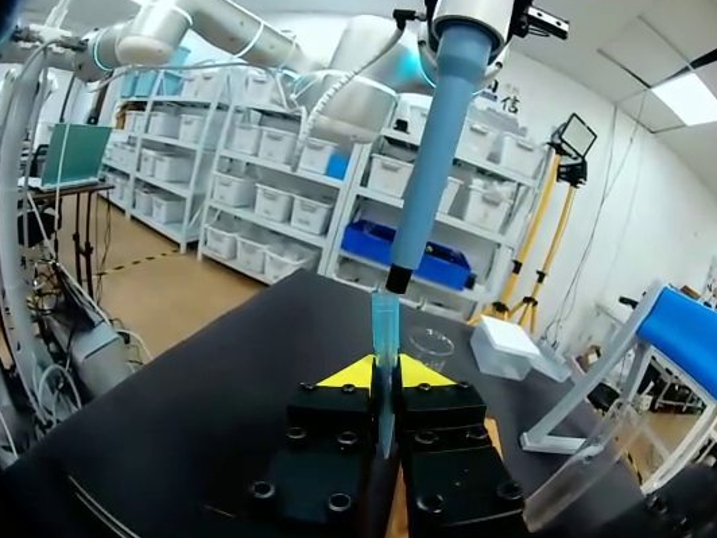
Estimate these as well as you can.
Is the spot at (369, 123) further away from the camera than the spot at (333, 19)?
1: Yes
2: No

2

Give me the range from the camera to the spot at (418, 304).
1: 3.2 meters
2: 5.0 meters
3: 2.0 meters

3

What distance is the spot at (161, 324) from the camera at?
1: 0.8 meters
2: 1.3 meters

2

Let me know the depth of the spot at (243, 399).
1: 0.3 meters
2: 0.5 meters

1

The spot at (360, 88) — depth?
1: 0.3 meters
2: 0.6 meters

1

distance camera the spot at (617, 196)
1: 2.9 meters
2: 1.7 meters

2

